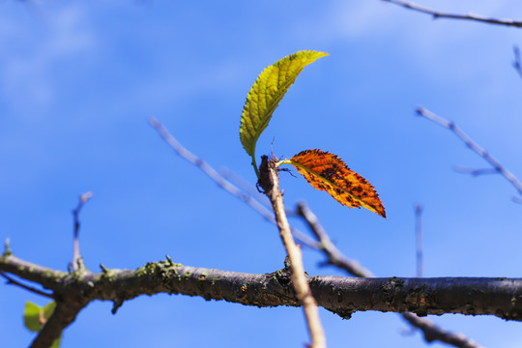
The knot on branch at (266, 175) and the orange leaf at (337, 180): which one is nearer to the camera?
knot on branch
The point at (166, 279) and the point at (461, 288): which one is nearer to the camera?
point at (461, 288)
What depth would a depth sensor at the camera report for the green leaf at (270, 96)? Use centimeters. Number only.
34.0
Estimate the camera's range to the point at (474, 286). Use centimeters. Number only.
36.3
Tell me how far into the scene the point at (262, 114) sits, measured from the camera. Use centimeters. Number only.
34.1
